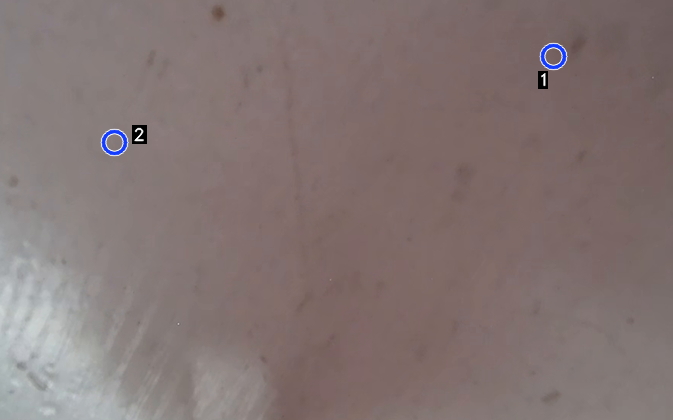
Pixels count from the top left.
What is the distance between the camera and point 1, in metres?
0.090 m
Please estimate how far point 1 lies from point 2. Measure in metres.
0.068 m
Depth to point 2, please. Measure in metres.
0.076 m
